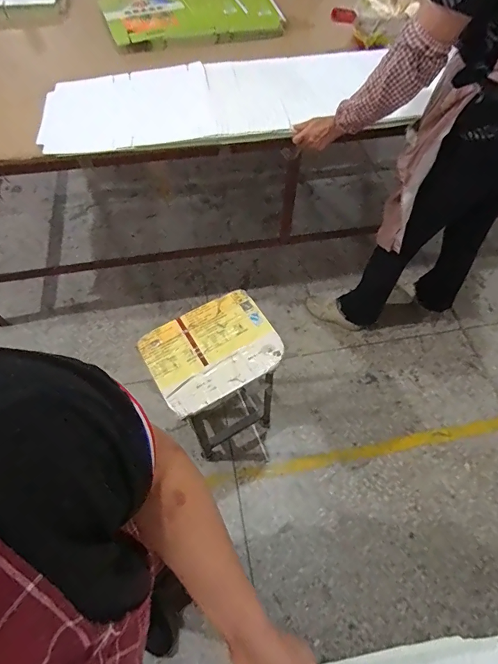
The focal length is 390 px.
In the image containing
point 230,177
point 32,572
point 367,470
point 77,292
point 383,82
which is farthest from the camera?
point 230,177

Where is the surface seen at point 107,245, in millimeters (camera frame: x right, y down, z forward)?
(-708, -432, 1963)

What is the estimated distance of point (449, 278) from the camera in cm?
153.8

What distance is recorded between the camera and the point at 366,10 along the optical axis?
1.277 meters

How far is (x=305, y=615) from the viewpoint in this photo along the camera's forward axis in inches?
44.47

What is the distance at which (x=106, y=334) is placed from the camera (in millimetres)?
1644

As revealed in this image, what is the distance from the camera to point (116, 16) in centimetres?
140.6

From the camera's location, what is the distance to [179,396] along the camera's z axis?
0.879m

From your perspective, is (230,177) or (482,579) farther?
(230,177)

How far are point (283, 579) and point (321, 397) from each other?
1.979ft

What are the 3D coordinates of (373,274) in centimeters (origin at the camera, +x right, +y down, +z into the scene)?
(43.2, -20.0, 136.3)

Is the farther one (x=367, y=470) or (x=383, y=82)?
(x=367, y=470)

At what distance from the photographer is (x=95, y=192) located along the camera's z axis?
84.80 inches

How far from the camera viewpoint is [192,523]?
1.219 ft

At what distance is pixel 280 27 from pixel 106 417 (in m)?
1.650

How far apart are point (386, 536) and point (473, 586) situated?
0.267 meters

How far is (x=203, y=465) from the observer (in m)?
1.344

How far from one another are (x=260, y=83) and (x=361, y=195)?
3.436 ft

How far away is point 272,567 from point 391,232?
1063 mm

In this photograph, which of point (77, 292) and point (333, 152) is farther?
point (333, 152)

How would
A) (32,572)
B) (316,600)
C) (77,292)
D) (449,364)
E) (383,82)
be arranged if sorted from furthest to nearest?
(77,292), (449,364), (316,600), (383,82), (32,572)

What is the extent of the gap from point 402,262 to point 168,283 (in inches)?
40.20

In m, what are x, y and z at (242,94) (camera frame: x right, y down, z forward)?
(-0.020, -0.780, 1.288)
